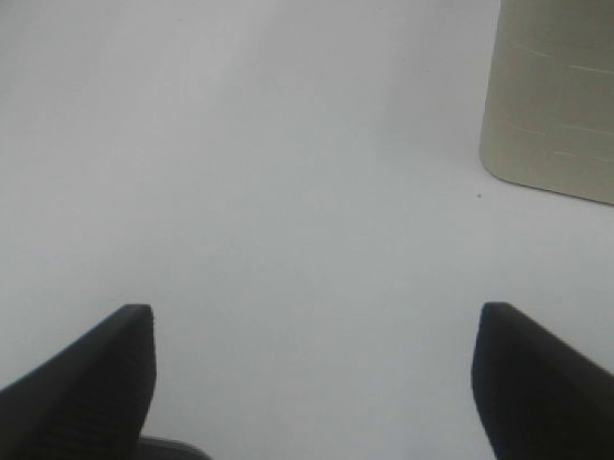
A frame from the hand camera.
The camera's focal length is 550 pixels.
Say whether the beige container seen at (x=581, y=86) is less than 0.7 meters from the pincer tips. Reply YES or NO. YES
